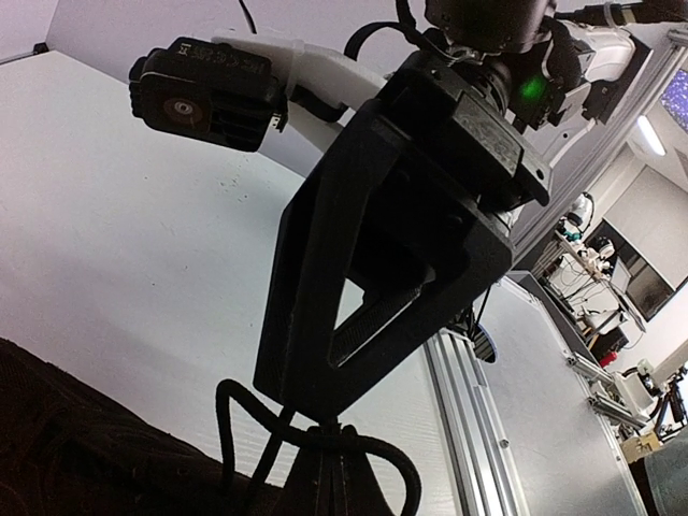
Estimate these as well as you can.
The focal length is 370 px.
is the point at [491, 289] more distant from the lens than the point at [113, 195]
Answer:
Yes
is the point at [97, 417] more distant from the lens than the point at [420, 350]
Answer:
No
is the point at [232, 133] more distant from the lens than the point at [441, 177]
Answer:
Yes
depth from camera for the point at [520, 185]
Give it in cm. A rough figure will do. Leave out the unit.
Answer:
10
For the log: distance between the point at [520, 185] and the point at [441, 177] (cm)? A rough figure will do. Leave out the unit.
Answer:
3
